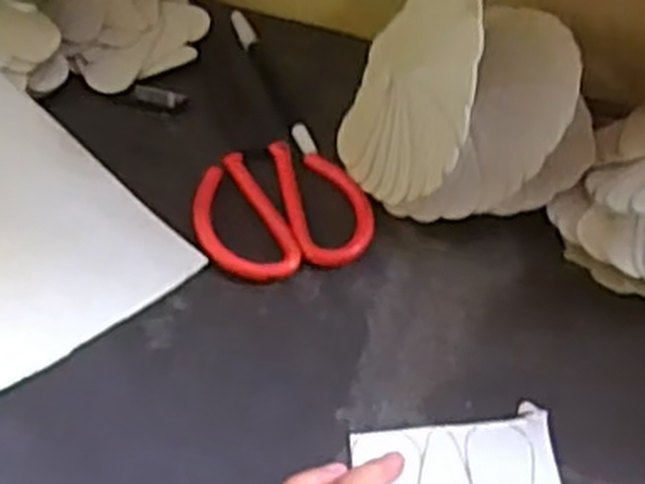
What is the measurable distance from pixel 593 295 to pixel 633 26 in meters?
0.184

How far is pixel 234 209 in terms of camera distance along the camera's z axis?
21.17 inches

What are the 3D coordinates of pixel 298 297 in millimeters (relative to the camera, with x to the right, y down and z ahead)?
(-13, 30, 507)

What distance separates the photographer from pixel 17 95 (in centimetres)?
54.3

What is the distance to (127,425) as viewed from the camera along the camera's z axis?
444mm

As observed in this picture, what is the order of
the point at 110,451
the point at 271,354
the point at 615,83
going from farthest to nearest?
the point at 615,83, the point at 271,354, the point at 110,451

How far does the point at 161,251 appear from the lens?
0.508m

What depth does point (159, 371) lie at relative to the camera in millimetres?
467

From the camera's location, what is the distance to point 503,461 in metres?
0.454

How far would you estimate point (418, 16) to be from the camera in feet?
1.790

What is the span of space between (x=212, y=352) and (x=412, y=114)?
16.8 centimetres

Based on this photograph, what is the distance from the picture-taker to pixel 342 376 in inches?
18.81

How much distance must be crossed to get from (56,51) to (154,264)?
0.172m

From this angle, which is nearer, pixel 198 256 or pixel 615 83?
pixel 198 256

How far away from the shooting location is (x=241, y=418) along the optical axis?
45.6cm

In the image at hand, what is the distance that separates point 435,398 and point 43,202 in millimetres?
233

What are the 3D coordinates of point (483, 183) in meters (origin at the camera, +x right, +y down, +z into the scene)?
(0.088, -0.032, 0.525)

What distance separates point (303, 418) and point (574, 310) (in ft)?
0.557

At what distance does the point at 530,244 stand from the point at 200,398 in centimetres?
21.4

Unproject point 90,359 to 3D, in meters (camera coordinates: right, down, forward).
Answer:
(-0.115, 0.058, 0.463)

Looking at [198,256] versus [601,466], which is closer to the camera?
[601,466]

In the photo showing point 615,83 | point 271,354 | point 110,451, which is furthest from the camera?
point 615,83
